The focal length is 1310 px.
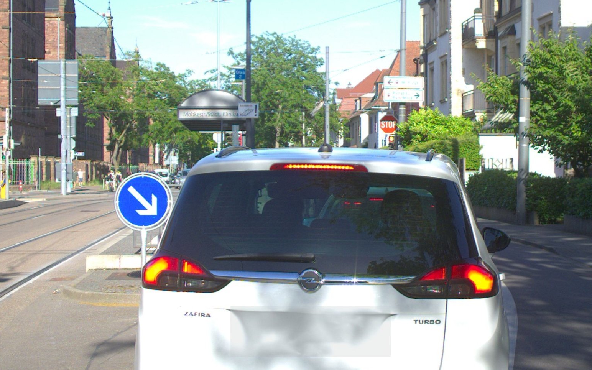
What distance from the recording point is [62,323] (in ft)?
42.4

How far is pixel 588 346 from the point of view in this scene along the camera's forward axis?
11889 millimetres

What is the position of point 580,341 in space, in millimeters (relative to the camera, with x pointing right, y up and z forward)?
(2647, -1449, 12207)

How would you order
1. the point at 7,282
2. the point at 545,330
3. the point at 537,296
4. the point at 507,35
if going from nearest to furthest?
the point at 545,330 → the point at 537,296 → the point at 7,282 → the point at 507,35

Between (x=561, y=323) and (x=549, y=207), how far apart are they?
2085 cm

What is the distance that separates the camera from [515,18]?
61118 millimetres

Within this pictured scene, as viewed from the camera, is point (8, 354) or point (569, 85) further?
point (569, 85)

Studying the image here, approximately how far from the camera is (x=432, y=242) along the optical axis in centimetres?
587

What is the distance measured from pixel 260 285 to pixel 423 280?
2.39 feet

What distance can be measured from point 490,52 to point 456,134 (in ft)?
58.1

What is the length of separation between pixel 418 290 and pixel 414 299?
0.06 metres

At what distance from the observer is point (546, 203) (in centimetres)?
3422

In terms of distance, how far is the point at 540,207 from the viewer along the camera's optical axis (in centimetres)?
3446

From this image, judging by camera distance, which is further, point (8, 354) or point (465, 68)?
point (465, 68)

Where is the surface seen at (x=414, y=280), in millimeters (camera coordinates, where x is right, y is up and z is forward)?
(523, -419, 5815)

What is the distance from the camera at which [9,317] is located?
13.5 meters

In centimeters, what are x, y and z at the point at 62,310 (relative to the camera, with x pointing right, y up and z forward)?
(-253, -135, 1424)

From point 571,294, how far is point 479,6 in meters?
51.4

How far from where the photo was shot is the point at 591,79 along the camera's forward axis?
30665 millimetres

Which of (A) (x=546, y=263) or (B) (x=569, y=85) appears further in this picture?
(B) (x=569, y=85)

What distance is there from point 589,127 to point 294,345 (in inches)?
1147

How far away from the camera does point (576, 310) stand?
48.6ft

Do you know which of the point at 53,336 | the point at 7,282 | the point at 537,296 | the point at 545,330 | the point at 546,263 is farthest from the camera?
the point at 546,263
